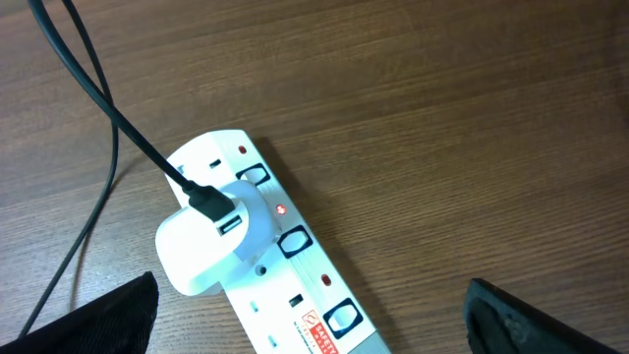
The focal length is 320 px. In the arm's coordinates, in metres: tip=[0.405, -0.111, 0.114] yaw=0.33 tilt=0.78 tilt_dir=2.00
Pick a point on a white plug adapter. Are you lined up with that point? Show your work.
White plug adapter: at (210, 251)
Going straight down, the gripper lands at: (327, 293)
Offset right in the picture ~ -0.063 m
Offset up in the picture ~ 0.020 m
Picture right, in the arm's axes = (cos(yaw), sin(yaw)) = (cos(0.33), sin(0.33)) = (0.946, 0.324)
Picture up, in the arm's axes = (-sin(yaw), cos(yaw)) = (-0.324, 0.946)
Move = offset right * picture right + offset up * picture up = -0.063 * (0.946, 0.324) + 0.020 * (-0.324, 0.946) = (-0.066, -0.001) m
Goal = tip + move = (0.405, -0.111) + (-0.066, -0.001) = (0.339, -0.112) m
Distance to move = sqrt((-0.066)**2 + (-0.001)**2) = 0.066 m
Lined up (within 0.02 m)? 0.066 >= 0.02, so no
